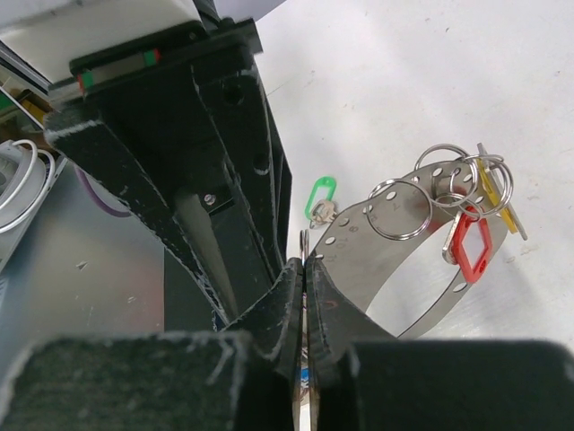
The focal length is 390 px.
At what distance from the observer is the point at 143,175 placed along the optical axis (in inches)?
6.00

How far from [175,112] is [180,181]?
0.031 m

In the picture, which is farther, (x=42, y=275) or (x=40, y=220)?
(x=40, y=220)

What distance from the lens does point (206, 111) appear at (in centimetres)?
14.3

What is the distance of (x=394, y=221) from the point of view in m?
0.155

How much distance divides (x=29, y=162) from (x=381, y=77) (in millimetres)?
602

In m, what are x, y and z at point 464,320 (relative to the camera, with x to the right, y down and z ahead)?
(0.122, 0.072, 0.259)

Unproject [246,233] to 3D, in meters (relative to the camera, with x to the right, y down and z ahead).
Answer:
(-0.018, 0.008, 0.176)

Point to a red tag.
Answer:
[469, 244]

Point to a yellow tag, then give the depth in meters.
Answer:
(495, 193), 0.159 meters

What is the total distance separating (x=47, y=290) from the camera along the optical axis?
0.568 meters

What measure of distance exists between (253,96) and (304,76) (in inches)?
15.13

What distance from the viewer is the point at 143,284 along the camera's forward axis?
46.1cm

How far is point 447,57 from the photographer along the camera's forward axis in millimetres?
387

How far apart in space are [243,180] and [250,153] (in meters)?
0.012

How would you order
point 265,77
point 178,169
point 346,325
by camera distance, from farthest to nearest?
point 265,77
point 178,169
point 346,325

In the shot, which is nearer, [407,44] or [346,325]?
[346,325]

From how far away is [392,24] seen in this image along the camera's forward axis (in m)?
0.460

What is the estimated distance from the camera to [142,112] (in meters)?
0.142
